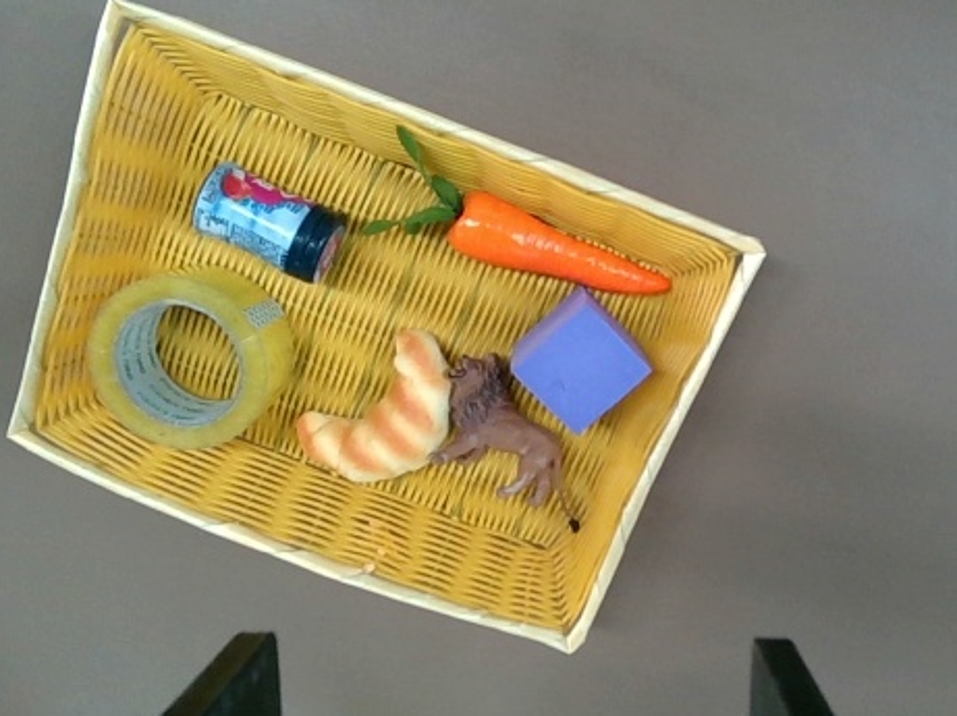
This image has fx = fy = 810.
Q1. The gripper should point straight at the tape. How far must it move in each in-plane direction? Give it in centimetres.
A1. The move is 26.6 centimetres to the left and 0.5 centimetres up.

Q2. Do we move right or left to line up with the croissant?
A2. left

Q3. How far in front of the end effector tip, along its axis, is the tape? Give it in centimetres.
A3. 35.0 centimetres in the pointing direction.

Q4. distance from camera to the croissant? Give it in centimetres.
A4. Close to 52.2 centimetres.

